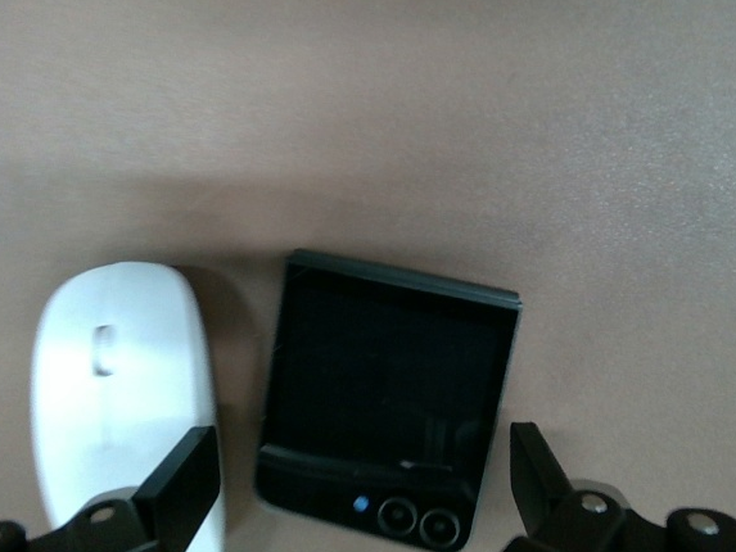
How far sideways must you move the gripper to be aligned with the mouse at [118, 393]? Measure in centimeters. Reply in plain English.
The lateral shift required before the jaws line up with the mouse at [118, 393] is 7.4 centimeters left.
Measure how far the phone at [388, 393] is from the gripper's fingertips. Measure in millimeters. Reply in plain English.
The phone at [388, 393] is located 25 millimeters from the end effector's fingertips.
